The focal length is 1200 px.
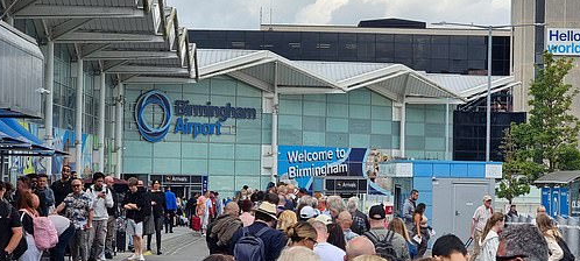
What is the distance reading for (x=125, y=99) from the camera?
63445 millimetres

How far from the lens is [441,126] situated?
74115mm

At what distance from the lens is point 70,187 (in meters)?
22.3

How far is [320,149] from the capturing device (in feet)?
229

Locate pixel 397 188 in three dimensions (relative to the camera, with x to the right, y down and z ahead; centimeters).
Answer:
(352, 188, 3900)

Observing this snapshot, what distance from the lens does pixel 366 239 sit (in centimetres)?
938

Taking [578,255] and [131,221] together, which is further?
[578,255]

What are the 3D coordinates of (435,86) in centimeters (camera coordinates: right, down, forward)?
(842, -254, 6951)

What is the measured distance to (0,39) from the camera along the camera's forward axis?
18852 mm

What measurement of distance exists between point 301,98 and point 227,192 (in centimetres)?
692

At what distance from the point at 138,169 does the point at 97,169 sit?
33.6 ft

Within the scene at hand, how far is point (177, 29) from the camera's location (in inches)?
1782

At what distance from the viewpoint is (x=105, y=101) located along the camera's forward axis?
5803 cm

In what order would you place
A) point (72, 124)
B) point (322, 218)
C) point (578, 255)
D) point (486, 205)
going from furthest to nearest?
point (72, 124) > point (578, 255) > point (486, 205) > point (322, 218)

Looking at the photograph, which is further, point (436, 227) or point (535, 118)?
point (535, 118)

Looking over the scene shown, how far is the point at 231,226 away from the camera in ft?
44.3

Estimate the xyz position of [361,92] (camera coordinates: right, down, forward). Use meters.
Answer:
(4.27, -2.25, 71.23)

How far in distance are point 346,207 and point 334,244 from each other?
6.21 meters

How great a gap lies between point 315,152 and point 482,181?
34279 mm

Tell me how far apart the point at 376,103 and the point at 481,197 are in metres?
36.7

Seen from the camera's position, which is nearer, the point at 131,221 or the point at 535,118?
the point at 131,221

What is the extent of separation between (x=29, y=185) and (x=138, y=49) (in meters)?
29.8

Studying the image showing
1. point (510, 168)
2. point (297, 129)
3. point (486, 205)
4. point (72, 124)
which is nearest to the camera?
point (486, 205)
